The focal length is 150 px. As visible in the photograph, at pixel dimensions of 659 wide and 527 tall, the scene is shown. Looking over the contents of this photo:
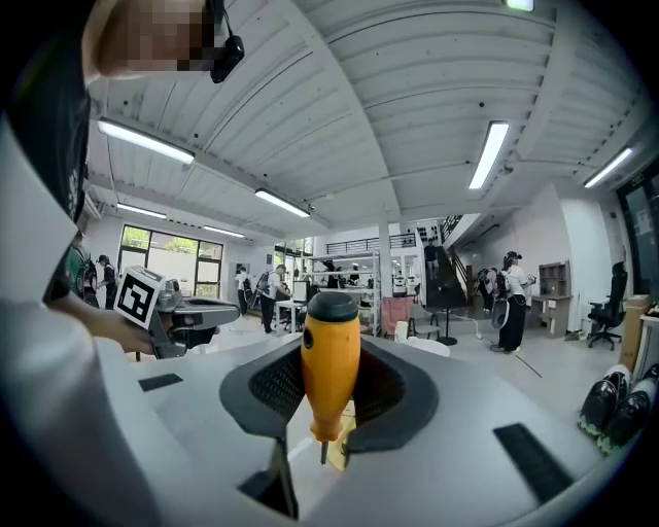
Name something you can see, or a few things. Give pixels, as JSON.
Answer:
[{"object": "screwdriver", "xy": [331, 372]}]

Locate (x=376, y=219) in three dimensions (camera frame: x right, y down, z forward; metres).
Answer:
(1.174, -1.019, 3.854)

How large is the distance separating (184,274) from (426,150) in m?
7.45

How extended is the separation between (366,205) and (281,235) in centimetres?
323.9

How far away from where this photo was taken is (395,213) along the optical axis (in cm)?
362.1

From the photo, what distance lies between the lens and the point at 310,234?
5.07 meters

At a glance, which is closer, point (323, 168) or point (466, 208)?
point (323, 168)

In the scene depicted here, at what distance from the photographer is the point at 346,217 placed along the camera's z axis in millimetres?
4225

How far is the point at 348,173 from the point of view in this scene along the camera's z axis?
7.836 feet

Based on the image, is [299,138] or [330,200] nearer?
[299,138]

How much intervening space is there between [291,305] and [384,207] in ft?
10.08

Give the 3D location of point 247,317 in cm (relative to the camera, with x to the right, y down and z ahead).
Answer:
(-279.5, 196.3, 476.0)

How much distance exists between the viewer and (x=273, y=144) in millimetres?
1728

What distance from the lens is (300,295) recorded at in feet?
10.71

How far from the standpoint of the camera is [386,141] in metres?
1.66

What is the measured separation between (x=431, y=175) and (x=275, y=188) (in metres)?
2.85

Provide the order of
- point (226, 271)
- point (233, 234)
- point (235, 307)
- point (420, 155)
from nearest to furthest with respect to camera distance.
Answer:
point (235, 307)
point (420, 155)
point (233, 234)
point (226, 271)

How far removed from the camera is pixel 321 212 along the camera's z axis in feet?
12.85
